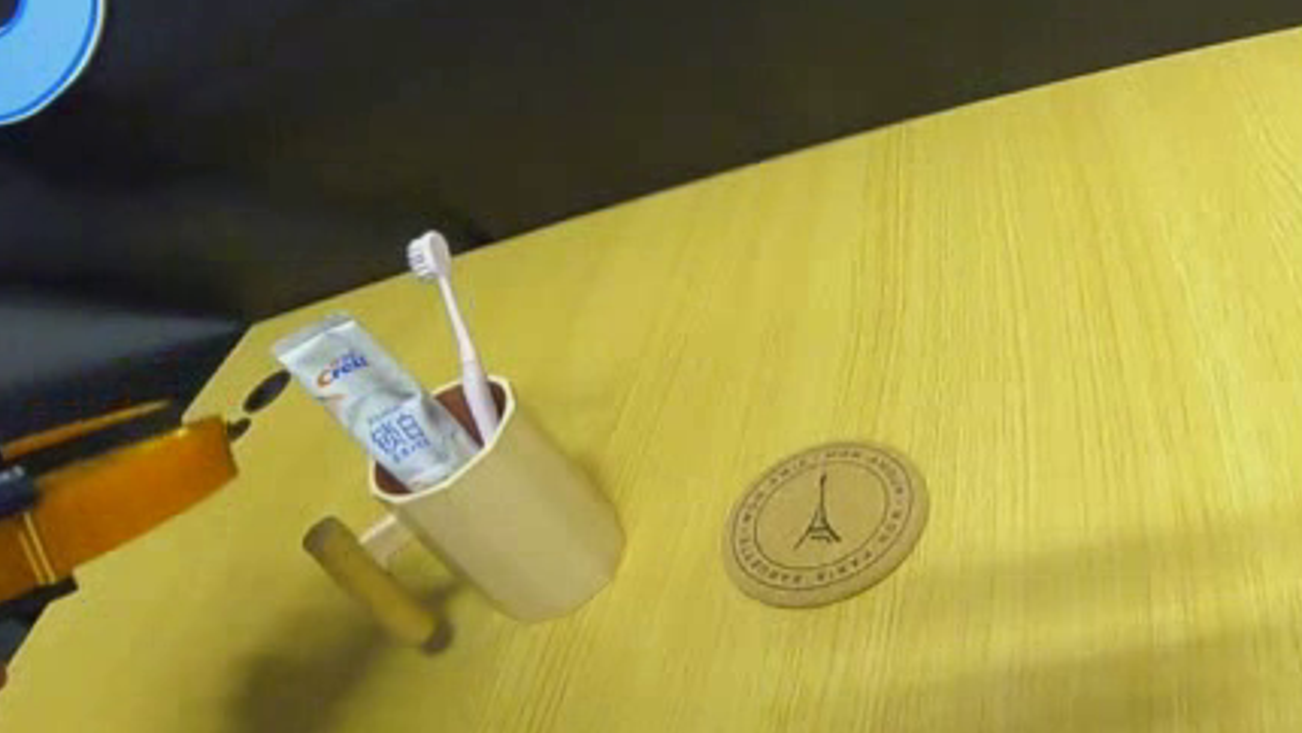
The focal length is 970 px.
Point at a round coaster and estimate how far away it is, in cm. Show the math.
Location: (831, 519)
Edge pixels: (729, 555), (924, 490)
Size in pixels = sqrt((924 - 729)^2 + (555 - 490)^2) = 206 px
Real size: about 8.7 cm
Distance = focal length * real size / size in pixels = 970 * 8.7 / 206 = 41.0 cm
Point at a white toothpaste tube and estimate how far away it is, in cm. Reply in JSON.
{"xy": [334, 358], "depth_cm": 38.1}
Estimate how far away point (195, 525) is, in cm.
68.1
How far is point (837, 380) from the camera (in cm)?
46.4
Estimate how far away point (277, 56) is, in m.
0.615
